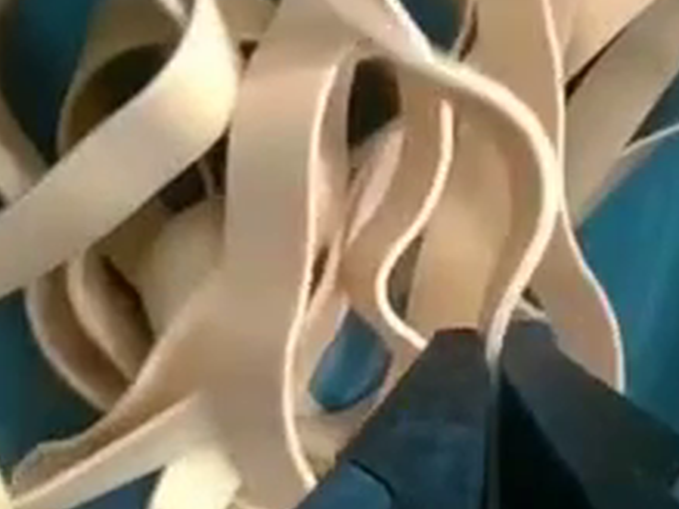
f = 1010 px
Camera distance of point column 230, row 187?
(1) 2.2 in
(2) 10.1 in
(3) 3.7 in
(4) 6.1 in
4
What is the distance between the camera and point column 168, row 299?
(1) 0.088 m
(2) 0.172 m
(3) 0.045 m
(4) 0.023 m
2
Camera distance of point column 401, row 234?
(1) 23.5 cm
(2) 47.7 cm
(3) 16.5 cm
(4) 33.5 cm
3
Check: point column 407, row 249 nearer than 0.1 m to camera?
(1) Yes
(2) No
2
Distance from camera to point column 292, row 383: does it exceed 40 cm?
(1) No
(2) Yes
1
